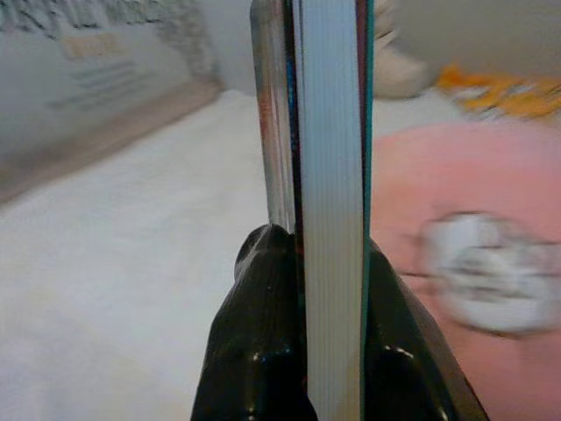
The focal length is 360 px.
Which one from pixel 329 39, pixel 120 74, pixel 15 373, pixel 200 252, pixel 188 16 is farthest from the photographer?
pixel 188 16

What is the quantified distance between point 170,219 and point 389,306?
18.67 inches

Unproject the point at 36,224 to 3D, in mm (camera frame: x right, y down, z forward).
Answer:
(-351, 25, 505)

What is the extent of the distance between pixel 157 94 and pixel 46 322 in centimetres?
75.0

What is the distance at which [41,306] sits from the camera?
1.214 feet

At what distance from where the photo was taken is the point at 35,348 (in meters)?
0.33

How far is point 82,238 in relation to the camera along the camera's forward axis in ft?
1.56

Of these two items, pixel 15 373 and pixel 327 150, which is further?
pixel 15 373

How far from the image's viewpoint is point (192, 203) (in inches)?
21.40

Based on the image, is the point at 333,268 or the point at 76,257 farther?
the point at 76,257

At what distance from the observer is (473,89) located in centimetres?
99.1

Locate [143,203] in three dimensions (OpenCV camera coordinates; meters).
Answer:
(-0.214, -0.007, 0.551)

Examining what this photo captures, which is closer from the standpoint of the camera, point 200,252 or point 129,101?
point 200,252

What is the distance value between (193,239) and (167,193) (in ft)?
0.49

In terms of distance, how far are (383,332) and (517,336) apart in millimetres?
173

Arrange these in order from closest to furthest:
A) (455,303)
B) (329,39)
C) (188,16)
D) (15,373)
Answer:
1. (329,39)
2. (455,303)
3. (15,373)
4. (188,16)

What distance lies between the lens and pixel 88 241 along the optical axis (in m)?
0.47

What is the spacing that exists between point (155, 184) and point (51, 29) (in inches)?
14.82

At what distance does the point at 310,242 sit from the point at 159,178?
612mm

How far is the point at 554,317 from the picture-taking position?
189 mm

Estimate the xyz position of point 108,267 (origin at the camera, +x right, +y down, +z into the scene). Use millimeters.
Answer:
(-205, 72, 419)

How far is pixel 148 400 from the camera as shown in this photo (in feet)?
0.91

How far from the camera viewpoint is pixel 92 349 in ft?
1.05
